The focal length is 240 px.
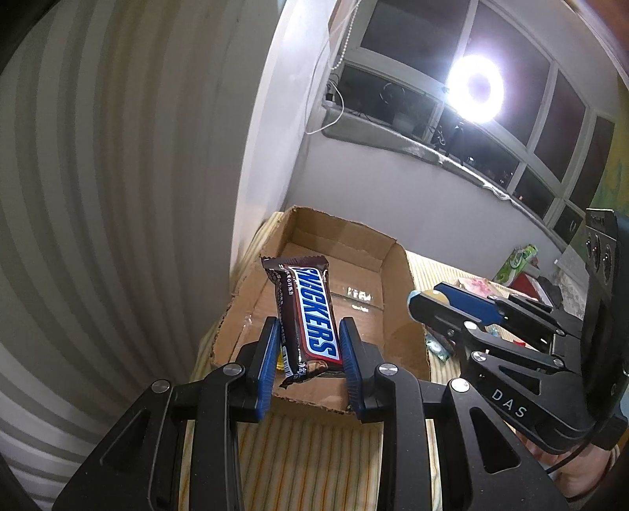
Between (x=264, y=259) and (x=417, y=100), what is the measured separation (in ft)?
5.29

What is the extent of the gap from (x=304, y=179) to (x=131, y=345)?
735 mm

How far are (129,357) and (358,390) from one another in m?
0.37

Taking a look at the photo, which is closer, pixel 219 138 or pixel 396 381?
pixel 396 381

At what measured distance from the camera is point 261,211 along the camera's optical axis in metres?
0.37

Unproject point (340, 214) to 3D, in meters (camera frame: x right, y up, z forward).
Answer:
(0.117, 0.179, 0.897)

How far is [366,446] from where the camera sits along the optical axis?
6.44 inches

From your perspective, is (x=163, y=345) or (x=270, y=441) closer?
(x=270, y=441)

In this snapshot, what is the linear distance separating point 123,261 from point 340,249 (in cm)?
29.9

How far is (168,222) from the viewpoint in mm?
195

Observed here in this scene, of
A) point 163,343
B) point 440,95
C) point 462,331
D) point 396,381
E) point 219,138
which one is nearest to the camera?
point 396,381

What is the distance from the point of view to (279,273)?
0.13 m

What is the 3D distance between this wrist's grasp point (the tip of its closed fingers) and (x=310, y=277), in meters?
0.03

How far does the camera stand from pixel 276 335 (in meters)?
0.11

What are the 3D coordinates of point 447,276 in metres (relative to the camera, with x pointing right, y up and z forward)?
(0.281, -0.030, 0.435)

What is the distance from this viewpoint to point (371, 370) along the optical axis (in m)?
0.08

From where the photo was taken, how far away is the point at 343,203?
868mm

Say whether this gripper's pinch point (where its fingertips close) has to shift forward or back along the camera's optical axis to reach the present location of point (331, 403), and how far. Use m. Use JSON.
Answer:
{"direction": "forward", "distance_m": 0.060}

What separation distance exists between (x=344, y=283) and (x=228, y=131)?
0.796ft

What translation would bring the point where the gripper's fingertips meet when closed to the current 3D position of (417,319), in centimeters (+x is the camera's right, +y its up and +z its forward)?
(7.1, -0.4, 1.5)

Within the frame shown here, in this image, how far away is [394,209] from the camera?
86.1 centimetres

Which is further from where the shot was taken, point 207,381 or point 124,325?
point 124,325

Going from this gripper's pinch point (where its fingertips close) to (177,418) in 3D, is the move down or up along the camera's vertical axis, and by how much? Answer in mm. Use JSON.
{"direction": "down", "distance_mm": 17}

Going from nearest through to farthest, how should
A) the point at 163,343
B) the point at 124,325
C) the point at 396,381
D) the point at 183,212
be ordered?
the point at 396,381 → the point at 183,212 → the point at 124,325 → the point at 163,343

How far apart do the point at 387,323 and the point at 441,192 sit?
0.73 m

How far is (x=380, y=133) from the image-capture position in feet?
2.28

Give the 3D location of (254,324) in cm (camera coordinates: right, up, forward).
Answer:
(-5.6, -6.5, 23.8)
